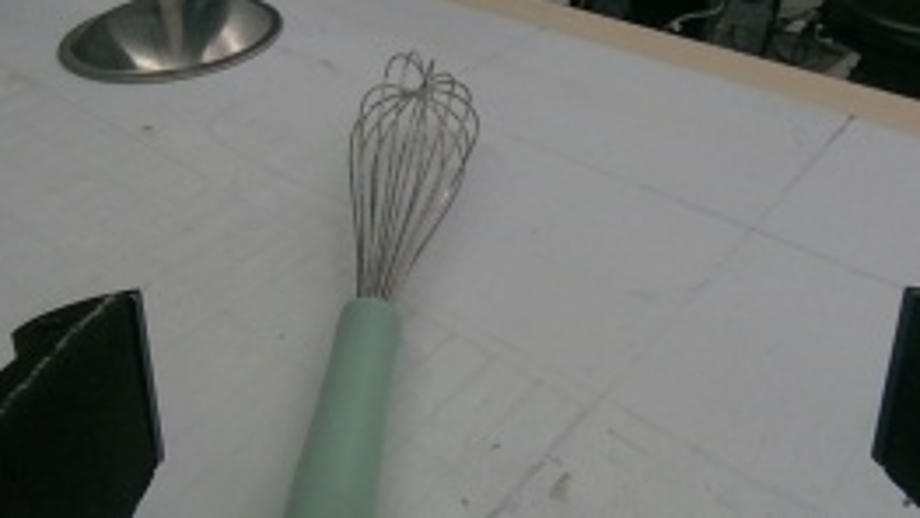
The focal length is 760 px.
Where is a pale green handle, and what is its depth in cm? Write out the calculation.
Location: (327, 512)
Endpoints: (290, 495), (373, 509)
Span in the image = sqrt((373 - 290)^2 + (509 - 495)^2) = 84 px
Physical span ≈ 2.3 cm
Distance from the camera = focal length * physical span / span in the image = 760 * 2.3 / 84 = 20.8 cm
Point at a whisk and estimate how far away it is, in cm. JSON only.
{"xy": [414, 131], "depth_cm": 40.1}
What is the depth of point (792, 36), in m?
1.800
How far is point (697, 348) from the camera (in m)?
0.273
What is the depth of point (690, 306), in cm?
29.1
